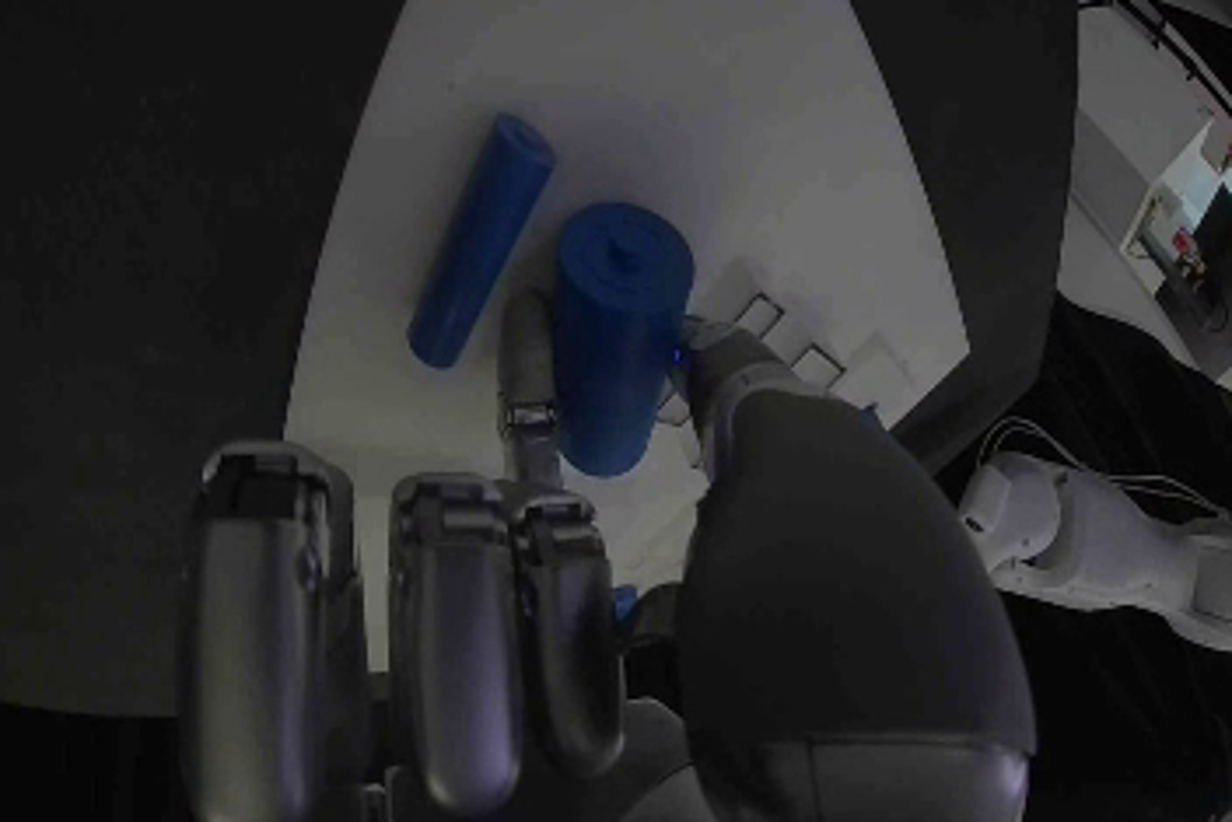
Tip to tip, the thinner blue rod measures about 5.1 centimetres.
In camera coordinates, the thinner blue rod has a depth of 9.1 centimetres.
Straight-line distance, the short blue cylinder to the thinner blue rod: 3.3 centimetres.
